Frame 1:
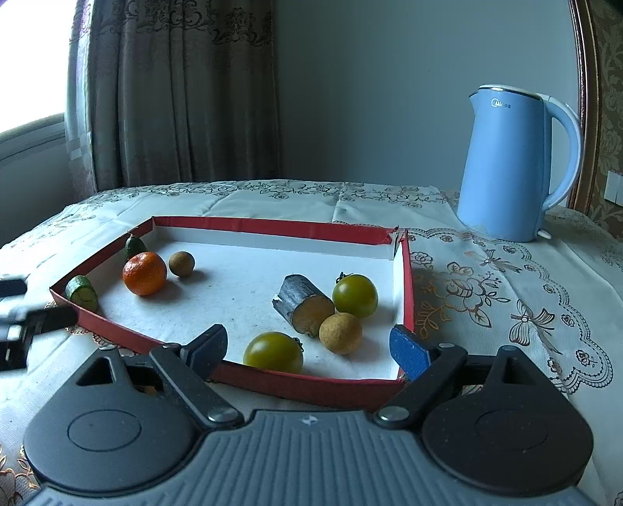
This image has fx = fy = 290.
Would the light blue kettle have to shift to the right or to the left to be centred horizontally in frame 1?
left
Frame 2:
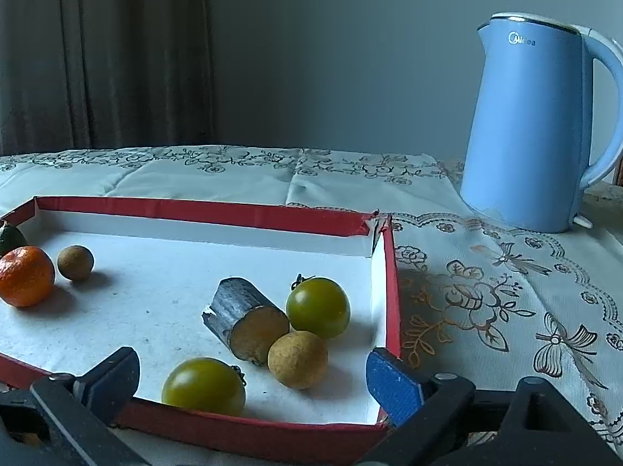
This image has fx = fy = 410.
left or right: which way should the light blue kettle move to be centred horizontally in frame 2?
left
